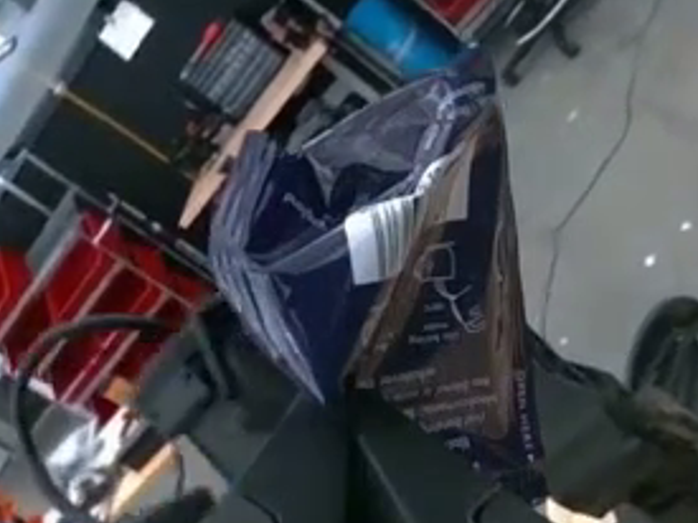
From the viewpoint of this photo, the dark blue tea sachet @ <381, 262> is 10.1 centimeters away.
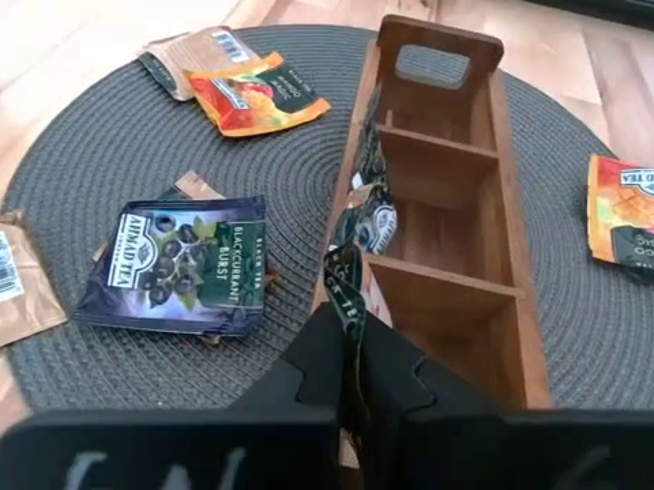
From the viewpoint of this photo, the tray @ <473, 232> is 22.1 centimeters away.
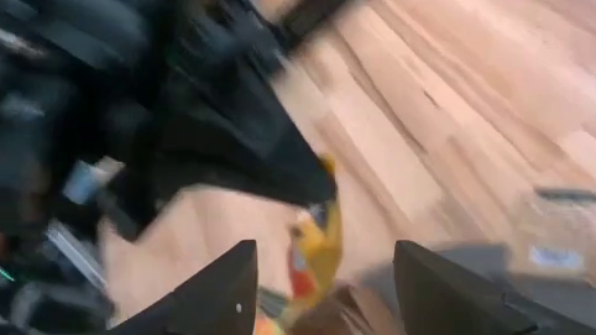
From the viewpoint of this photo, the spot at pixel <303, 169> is 16.8 centimeters away.
